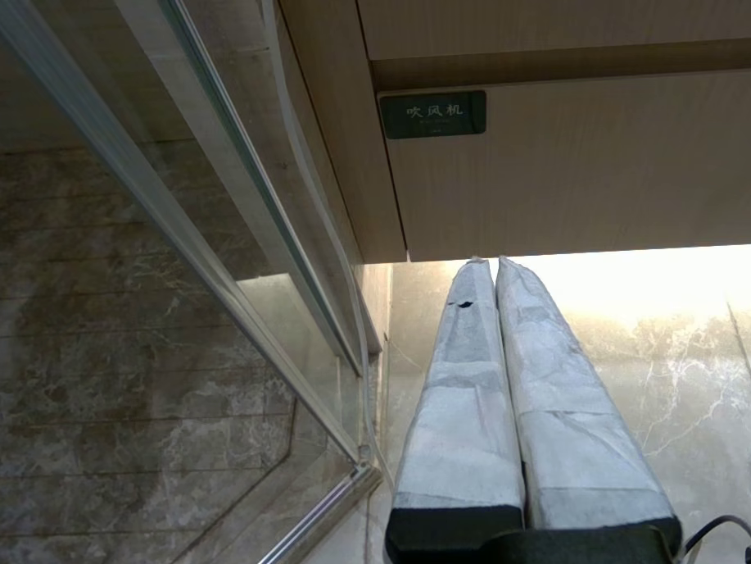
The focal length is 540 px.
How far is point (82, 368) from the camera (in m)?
0.821
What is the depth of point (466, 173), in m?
0.572
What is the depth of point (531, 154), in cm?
55.3
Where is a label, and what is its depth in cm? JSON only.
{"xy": [422, 115], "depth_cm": 50.2}
